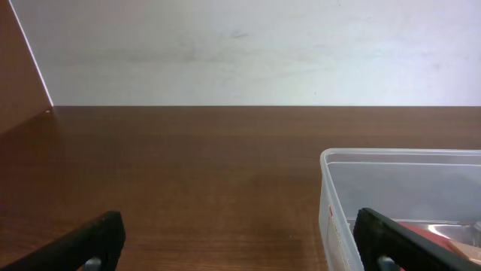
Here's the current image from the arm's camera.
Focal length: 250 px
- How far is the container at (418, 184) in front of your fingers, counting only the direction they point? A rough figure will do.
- 15 cm
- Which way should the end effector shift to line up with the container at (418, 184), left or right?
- right
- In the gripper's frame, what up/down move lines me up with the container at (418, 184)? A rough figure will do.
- 10 cm down
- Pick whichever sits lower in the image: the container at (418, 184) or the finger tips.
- the finger tips
